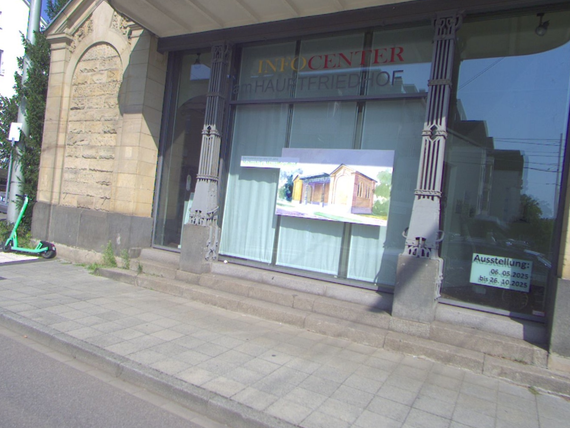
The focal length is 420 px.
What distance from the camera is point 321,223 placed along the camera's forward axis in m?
6.49

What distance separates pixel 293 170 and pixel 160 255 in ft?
9.08

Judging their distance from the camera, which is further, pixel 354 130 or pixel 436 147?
pixel 354 130

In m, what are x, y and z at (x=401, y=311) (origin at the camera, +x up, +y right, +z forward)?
(-1.12, 1.39, 5.13)

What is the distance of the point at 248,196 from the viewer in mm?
7104

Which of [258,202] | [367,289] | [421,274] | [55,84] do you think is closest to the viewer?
[421,274]

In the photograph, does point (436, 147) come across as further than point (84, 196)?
No

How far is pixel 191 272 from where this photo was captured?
655 cm

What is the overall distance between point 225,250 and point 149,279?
1360 mm

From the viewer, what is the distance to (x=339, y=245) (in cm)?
635

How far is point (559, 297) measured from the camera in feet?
15.2

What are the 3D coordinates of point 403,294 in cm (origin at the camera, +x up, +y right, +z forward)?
(-93, 142, 515)

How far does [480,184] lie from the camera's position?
7.89 metres

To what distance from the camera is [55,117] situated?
8401mm

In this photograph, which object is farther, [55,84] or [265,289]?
[55,84]

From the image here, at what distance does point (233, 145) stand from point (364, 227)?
2.67 meters

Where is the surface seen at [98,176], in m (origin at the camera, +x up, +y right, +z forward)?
(0.68, -3.56, 7.85)

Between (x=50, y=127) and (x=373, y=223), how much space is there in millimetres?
6825

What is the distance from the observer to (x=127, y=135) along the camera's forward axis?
24.3 ft

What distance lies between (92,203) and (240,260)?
3.14 m

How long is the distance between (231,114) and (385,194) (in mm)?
2946

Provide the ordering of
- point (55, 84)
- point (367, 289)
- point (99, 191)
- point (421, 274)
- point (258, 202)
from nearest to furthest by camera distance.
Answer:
point (421, 274) → point (367, 289) → point (258, 202) → point (99, 191) → point (55, 84)

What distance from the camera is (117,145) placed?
7.63 meters
